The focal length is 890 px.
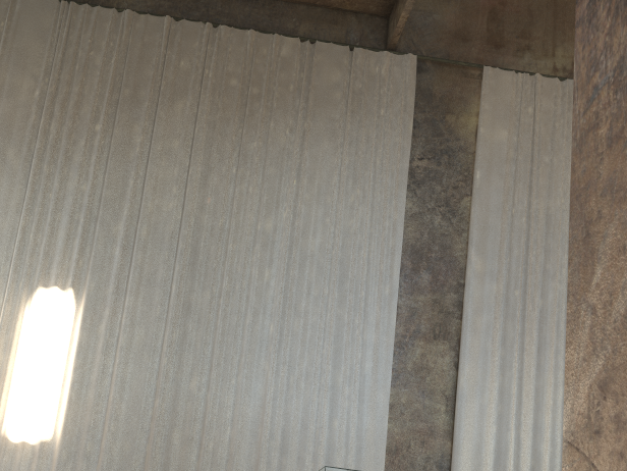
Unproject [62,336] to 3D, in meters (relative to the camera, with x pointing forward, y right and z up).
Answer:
(11.18, -3.21, -1.28)

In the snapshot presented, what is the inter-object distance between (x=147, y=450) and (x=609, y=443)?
8.52 metres

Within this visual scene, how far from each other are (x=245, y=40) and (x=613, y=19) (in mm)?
9720

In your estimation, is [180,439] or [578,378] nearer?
[578,378]

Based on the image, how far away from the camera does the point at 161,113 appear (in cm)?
1256

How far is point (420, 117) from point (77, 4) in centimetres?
518

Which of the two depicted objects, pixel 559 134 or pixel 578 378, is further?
pixel 559 134

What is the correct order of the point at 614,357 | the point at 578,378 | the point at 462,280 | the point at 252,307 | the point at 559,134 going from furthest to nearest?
the point at 559,134 → the point at 462,280 → the point at 252,307 → the point at 578,378 → the point at 614,357

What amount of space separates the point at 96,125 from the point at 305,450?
208 inches

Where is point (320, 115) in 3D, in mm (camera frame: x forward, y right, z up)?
(12963, 78, 1666)

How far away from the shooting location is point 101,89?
12.6m

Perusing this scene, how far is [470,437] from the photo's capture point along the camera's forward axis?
11603 millimetres

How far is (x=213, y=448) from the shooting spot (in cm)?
1103

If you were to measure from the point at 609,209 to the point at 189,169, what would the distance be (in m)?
9.18

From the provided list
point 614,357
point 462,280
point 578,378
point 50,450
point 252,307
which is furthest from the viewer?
point 462,280

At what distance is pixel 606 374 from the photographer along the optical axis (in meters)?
3.36

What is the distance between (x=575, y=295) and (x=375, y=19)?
10650 millimetres

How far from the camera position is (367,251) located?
40.5 ft

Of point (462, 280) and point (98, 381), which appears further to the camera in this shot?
point (462, 280)

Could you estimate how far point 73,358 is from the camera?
36.5 ft

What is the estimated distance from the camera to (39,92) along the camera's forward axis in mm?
12409

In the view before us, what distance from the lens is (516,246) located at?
12.7 m

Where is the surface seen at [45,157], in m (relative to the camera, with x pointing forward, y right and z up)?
(12.08, -3.64, 1.06)
